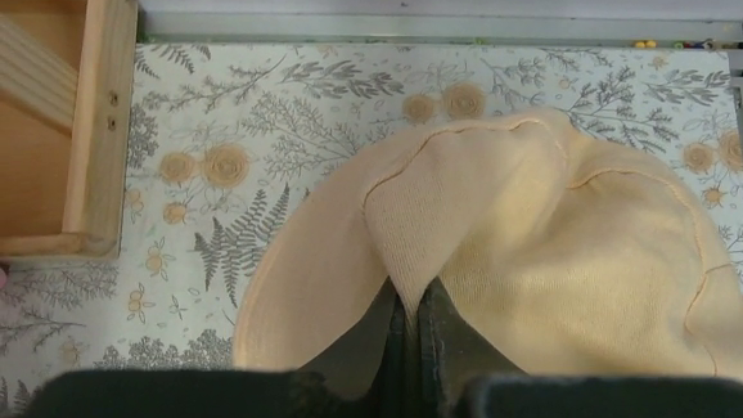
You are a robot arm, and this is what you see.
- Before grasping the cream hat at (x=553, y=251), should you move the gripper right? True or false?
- true
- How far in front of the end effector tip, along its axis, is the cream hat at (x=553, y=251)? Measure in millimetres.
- around 19 mm
